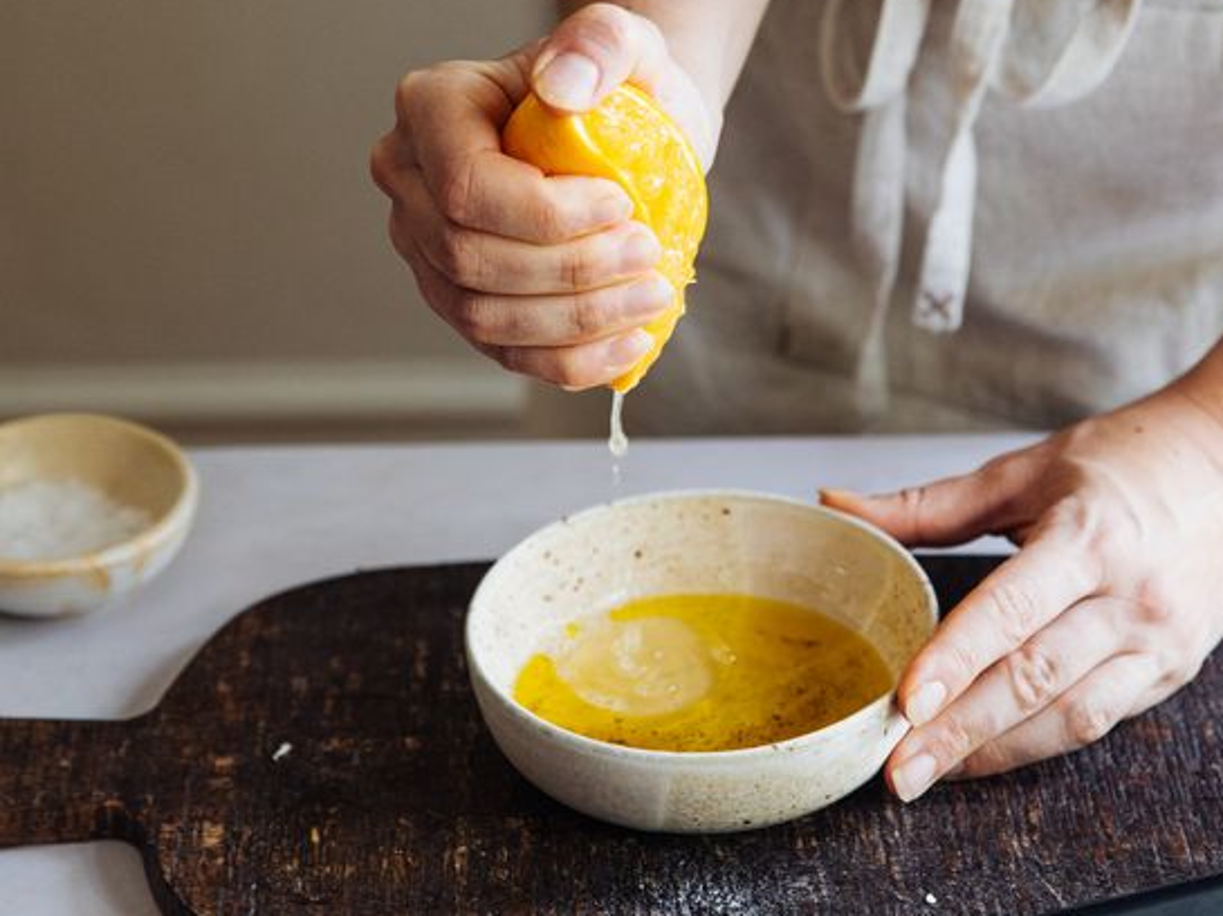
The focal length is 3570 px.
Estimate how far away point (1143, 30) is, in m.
1.328
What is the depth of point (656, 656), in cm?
114.3
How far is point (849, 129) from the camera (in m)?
1.400
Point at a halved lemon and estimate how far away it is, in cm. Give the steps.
Location: (633, 169)
Endpoints: (530, 90), (685, 304)
Span in pixels = √((685 − 530)² + (304 − 90)²) = 264 px
Physical span ≈ 7.7 cm
Distance from the camera = focal length × physical span / span in pixels = 3570 × 7.7 / 264 = 104.1 cm
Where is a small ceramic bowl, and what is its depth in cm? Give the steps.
Location: (696, 566)
Endpoints: (472, 670), (934, 625)
Span in pixels = √((934 − 472)² + (670 − 625)²) = 464 px
Physical span ≈ 14.9 cm
Distance from the camera = focal length × physical span / span in pixels = 3570 × 14.9 / 464 = 114.6 cm
